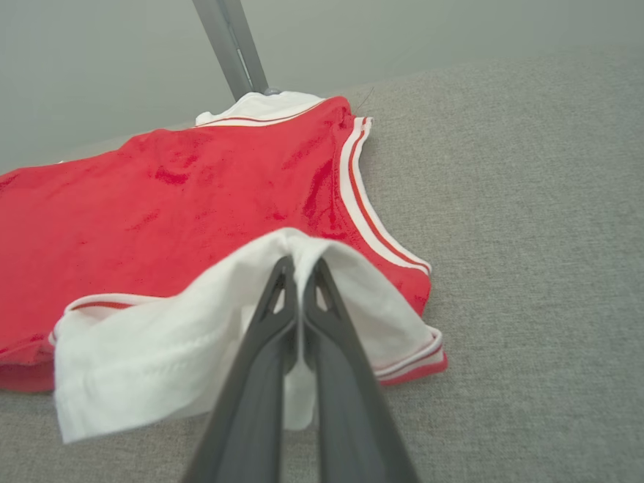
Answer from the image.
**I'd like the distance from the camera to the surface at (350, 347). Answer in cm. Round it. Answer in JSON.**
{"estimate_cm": 7}

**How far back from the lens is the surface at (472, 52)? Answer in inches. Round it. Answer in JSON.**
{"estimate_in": 25}

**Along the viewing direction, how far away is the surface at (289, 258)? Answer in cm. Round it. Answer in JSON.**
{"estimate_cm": 10}

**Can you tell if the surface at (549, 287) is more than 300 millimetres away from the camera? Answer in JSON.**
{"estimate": false}

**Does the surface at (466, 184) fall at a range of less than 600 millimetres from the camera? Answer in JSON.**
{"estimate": true}

